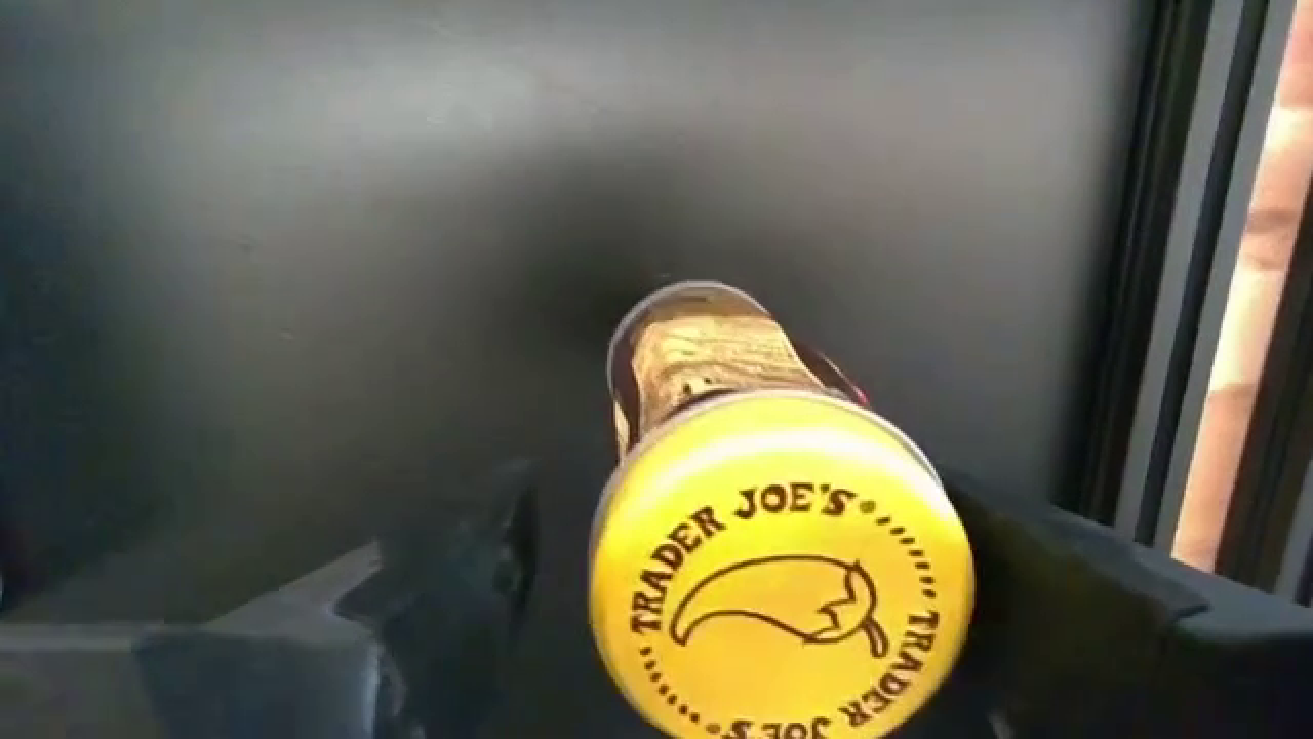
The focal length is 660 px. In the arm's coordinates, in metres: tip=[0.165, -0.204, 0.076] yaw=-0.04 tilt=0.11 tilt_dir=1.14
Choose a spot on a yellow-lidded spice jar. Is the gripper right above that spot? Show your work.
Yellow-lidded spice jar: at (780, 586)
Going straight down, the gripper lands at: (727, 484)
Error right in the image ≈ 0.002 m
Error up in the image ≈ 0.003 m
Image right, in the arm's axes = (cos(yaw), sin(yaw)) = (cos(-0.04), sin(-0.04)) = (0.999, -0.040)
Image up, in the arm's axes = (-sin(yaw), cos(yaw)) = (0.040, 0.999)
Move = error right × image right + error up × image up = 0.002 × (0.999, -0.040) + 0.003 × (0.040, 0.999) = (0.002, 0.003) m
Target = tip + move = (0.165, -0.204) + (0.002, 0.003) = (0.167, -0.201) m
Distance to move = √(0.002² + 0.003²) = 0.004 m
Lined up (within 0.02 m)? 0.004 < 0.02, so yes
